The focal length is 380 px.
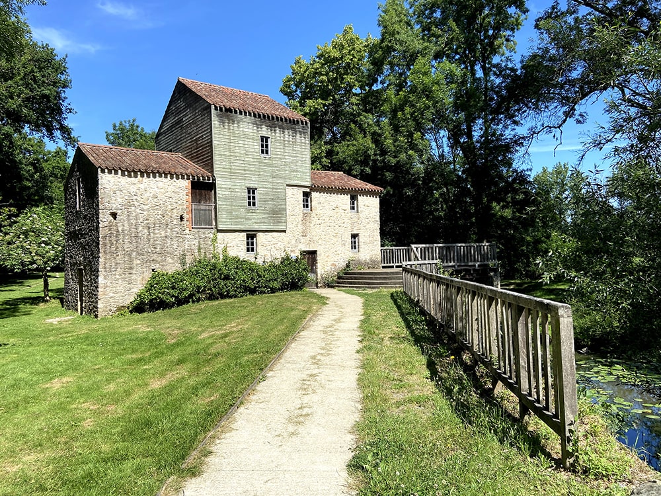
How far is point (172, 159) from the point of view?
61.9 ft

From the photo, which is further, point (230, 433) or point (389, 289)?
point (389, 289)

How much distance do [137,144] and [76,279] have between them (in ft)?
117

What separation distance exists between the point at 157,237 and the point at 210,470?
15132 millimetres

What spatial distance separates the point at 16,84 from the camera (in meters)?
26.3

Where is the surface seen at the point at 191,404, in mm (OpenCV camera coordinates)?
(-1947, 2187, 5355)

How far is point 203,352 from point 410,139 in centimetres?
2191

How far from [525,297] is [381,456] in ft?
6.40

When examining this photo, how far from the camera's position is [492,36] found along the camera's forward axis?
2545cm

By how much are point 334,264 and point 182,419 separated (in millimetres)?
18123

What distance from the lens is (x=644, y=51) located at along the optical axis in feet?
24.5

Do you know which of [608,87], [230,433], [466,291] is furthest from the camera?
[608,87]

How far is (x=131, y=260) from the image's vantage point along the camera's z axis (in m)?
16.2

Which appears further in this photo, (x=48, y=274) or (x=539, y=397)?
(x=48, y=274)

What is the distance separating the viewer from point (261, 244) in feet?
65.3

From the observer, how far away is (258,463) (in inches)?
136

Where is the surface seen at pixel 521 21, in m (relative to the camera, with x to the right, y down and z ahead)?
(13.01, -15.40, 26.03)

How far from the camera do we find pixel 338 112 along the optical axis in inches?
1244

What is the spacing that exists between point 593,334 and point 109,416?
11.6m

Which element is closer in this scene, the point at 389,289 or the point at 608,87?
the point at 608,87

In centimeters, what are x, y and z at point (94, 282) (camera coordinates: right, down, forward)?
(-995, 143, 1612)

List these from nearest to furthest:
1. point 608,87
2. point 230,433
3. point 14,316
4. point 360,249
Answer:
point 230,433
point 608,87
point 14,316
point 360,249

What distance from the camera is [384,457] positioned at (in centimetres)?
333
